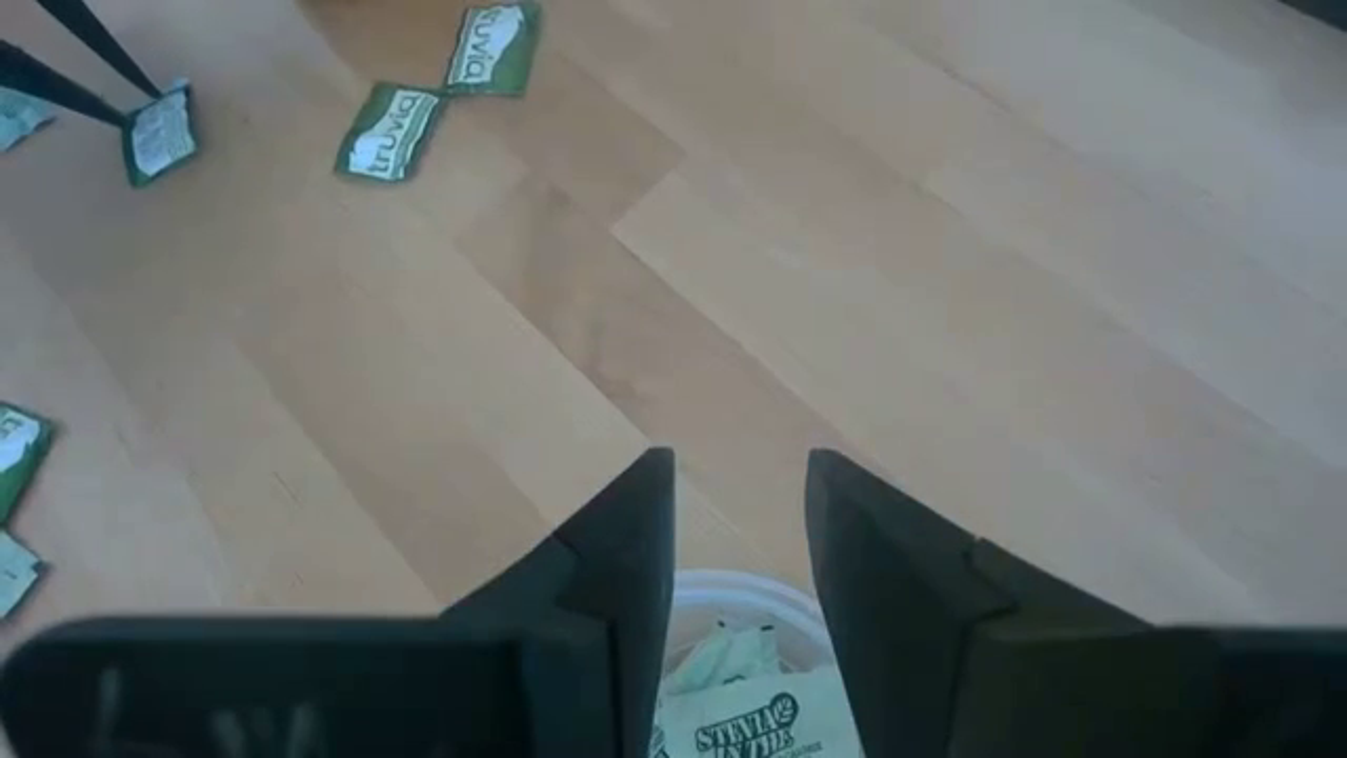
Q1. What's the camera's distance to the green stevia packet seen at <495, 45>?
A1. Approx. 0.309 metres

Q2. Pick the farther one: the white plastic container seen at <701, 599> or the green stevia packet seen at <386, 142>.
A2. The green stevia packet

